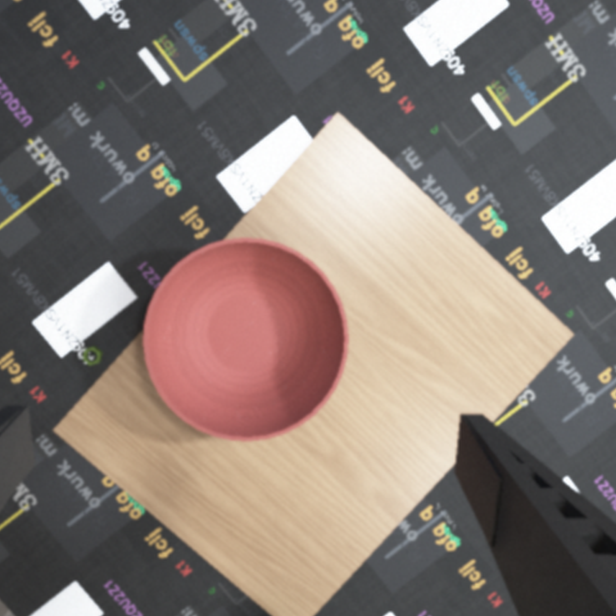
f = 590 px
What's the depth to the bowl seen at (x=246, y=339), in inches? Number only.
18.1
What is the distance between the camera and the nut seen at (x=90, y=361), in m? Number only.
0.450
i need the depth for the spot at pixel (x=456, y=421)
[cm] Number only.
48.7
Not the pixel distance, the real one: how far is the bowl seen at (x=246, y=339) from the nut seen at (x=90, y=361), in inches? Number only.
4.8
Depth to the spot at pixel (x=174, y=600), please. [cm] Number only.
47.7
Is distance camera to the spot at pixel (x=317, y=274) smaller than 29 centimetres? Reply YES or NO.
NO
